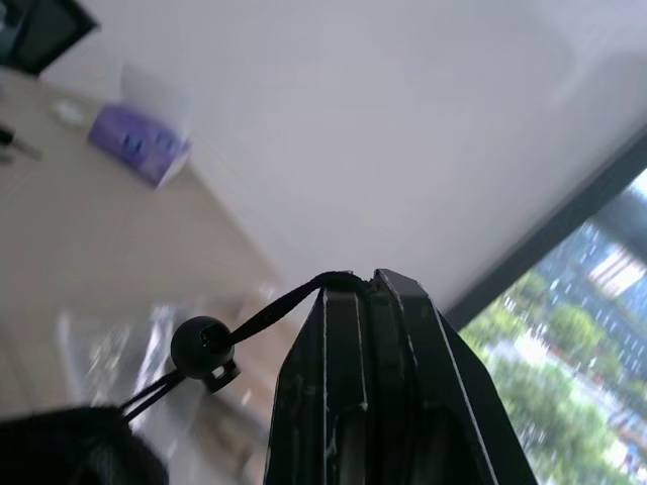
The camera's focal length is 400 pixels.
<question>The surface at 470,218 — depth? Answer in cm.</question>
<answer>About 83.2 centimetres.</answer>
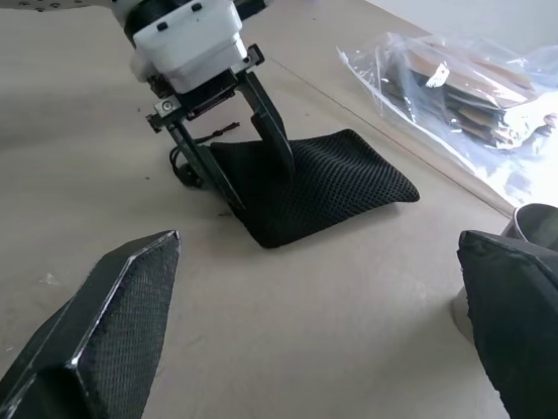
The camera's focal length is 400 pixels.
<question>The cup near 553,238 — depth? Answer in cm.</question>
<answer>About 23.0 centimetres.</answer>
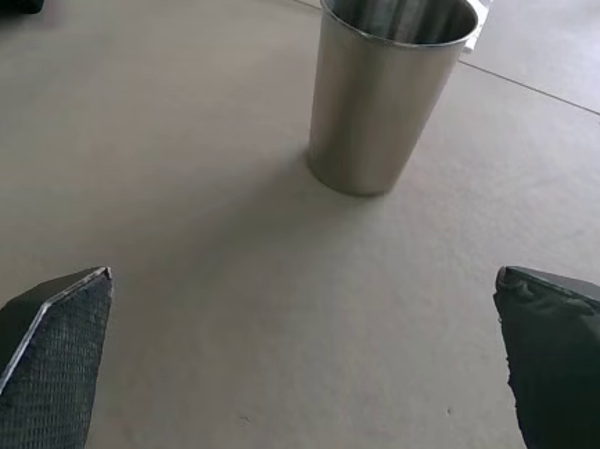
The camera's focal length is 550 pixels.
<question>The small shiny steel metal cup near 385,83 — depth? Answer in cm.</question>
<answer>About 20.2 centimetres.</answer>
